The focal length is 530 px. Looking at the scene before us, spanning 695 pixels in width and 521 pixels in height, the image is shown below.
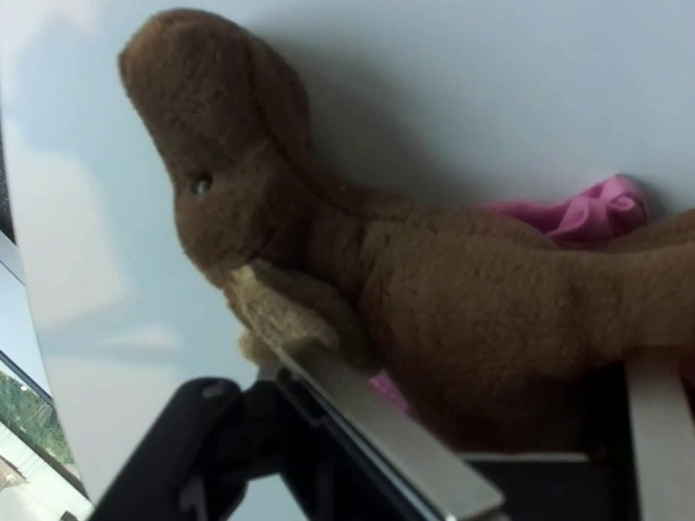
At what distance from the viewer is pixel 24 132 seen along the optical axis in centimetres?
17.3

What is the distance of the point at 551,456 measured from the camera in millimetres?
95

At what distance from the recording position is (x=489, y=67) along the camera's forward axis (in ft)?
0.508

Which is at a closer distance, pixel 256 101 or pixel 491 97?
pixel 256 101

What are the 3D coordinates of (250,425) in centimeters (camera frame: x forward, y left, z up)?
(11.0, 2.0, -3.4)

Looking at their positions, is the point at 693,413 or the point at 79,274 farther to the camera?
the point at 79,274

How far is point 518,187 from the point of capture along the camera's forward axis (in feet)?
0.548

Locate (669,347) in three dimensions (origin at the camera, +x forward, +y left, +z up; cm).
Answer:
(11.3, -6.8, -1.9)

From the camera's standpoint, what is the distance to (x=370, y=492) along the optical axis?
0.289 feet

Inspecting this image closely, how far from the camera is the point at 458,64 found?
0.155 metres

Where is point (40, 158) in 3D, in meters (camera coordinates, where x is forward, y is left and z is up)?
(0.176, 0.102, 0.034)

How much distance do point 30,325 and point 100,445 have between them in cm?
99.0

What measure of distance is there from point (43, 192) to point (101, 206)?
0.020 m

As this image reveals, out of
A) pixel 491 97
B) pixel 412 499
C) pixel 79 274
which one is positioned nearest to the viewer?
pixel 412 499

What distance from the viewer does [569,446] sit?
121mm

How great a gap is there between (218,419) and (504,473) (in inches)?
2.04

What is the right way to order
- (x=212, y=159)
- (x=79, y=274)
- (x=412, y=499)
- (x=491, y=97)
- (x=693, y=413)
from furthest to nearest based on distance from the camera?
(x=79, y=274), (x=491, y=97), (x=212, y=159), (x=693, y=413), (x=412, y=499)

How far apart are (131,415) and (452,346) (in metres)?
0.153

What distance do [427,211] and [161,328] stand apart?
0.116 meters

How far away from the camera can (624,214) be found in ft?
0.486

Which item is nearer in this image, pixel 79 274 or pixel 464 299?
pixel 464 299

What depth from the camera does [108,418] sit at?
215 millimetres

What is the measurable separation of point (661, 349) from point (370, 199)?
0.074 m
